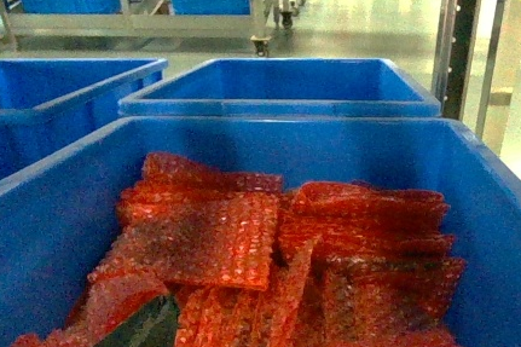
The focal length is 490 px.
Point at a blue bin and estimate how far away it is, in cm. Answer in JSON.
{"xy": [253, 88], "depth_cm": 95.9}
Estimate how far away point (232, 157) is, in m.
0.51
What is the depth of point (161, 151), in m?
0.47
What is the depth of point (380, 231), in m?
0.42
